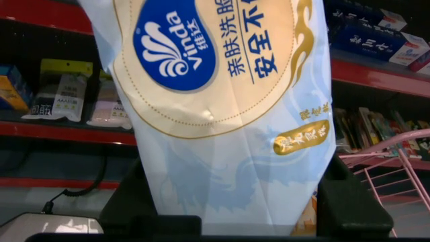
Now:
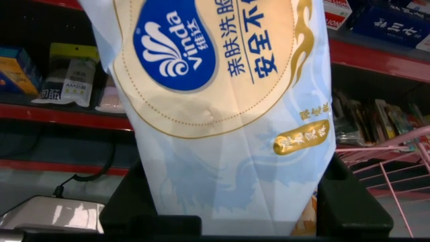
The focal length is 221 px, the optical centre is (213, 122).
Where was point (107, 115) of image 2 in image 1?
[98, 129]
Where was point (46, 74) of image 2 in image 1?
[36, 90]
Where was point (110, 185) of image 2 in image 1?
[101, 199]
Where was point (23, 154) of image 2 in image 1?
[10, 170]
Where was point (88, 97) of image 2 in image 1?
[79, 112]
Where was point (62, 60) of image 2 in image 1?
[53, 75]
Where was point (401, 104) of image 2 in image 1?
[383, 111]
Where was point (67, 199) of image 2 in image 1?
[57, 215]
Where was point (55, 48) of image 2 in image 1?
[46, 64]
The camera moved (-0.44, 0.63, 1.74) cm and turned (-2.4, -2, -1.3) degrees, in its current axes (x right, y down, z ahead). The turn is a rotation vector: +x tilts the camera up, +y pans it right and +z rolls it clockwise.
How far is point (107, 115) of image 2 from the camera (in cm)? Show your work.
Same point in image 1: (98, 129)
Lens distortion: small
Without the rotation = (98, 129) rotated by (2.4, 2, 1.3) degrees = (108, 117)
Parallax in y = 117 - 115 = 2 px, too small to triangulate
Depth ≈ 66.2 cm
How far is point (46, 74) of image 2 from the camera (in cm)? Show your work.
Same point in image 1: (36, 90)
Lens distortion: small
Without the rotation = (36, 90) rotated by (2.4, 2, 1.3) degrees = (48, 78)
Parallax in y = 78 - 74 = 4 px, too small to triangulate
Depth ≈ 68.8 cm
